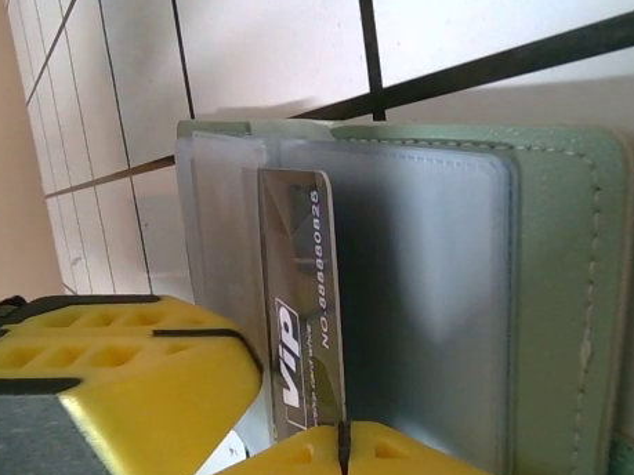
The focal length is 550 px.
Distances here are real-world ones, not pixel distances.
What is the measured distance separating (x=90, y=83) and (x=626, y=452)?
31.8 centimetres

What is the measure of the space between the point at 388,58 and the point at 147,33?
0.473 ft

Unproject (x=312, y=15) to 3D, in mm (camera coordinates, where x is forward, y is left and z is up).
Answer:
(117, 1, 47)

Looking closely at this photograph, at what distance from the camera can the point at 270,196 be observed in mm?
109

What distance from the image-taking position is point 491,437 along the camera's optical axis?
0.084 m

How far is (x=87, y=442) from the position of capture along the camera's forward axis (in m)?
0.109

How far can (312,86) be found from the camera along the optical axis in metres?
0.121

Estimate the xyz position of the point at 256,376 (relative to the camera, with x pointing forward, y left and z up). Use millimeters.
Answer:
(129, 14, -33)

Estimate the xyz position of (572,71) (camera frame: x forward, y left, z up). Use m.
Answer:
(0.069, -0.033, 0.021)

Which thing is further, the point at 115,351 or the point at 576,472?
the point at 115,351

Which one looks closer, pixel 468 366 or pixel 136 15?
pixel 468 366

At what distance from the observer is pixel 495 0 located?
0.255 ft

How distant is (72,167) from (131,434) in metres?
0.353

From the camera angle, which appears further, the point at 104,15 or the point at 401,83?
the point at 104,15

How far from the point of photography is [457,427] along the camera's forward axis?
0.090 m

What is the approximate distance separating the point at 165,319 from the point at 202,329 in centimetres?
1.4

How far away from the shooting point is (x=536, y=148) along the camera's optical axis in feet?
0.234

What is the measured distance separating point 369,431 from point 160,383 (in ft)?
0.170

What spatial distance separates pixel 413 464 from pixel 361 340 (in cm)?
3.7

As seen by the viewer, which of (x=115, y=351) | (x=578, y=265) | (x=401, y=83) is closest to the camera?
(x=578, y=265)

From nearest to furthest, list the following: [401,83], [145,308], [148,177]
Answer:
[401,83] → [145,308] → [148,177]

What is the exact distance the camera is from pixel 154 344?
127mm

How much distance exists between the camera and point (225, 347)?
125 mm
